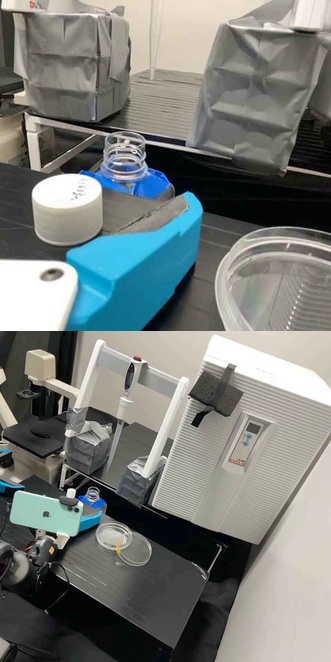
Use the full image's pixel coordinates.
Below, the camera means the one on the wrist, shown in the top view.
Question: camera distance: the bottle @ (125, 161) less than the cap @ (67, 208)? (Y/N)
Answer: N

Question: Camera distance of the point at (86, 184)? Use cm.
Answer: 18.1 cm, roughly.

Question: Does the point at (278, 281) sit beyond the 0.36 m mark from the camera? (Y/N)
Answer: N

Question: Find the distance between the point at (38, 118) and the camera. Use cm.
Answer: The point at (38, 118) sits about 36.6 cm away.

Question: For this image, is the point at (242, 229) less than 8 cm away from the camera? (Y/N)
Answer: N

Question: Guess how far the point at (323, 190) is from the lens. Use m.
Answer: I'd say 0.498 m.

